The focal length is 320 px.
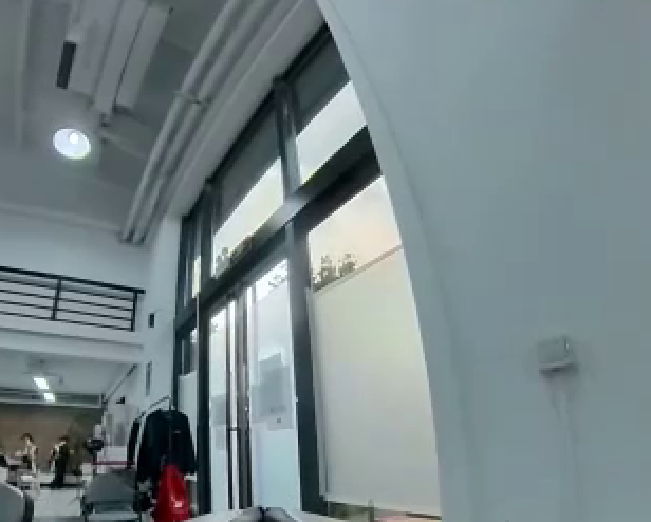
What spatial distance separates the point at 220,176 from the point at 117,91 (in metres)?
1.659

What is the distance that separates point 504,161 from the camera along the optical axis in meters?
0.942

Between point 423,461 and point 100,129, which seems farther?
point 100,129

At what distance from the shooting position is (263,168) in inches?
118.87

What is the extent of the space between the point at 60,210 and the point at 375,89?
5213 millimetres

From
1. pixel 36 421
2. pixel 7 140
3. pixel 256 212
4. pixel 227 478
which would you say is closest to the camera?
pixel 227 478

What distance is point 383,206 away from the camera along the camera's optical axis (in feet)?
5.642

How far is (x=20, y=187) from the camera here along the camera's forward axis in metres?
3.916

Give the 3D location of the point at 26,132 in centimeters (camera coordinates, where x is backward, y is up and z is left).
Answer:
(-374.1, 238.0, 440.1)

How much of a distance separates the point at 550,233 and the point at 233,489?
2.405m

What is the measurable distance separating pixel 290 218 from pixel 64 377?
19.021 feet

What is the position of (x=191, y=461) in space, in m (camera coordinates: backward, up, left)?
(-2.301, -1.780, 1.193)

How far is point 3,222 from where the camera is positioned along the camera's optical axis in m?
3.691

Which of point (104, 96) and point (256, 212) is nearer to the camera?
point (256, 212)

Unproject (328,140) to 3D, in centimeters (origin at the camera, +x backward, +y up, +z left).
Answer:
(-231.7, 85.0, -3.5)

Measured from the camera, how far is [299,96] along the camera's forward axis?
2908mm

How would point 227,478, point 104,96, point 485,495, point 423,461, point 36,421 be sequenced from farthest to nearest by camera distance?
point 36,421, point 104,96, point 227,478, point 423,461, point 485,495

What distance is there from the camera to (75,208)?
4.422 m

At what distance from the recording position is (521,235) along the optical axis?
850 mm

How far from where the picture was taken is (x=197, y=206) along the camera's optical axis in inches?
173.19

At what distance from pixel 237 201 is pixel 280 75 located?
134.8 centimetres

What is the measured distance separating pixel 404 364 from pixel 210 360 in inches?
84.07

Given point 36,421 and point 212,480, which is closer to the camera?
point 212,480
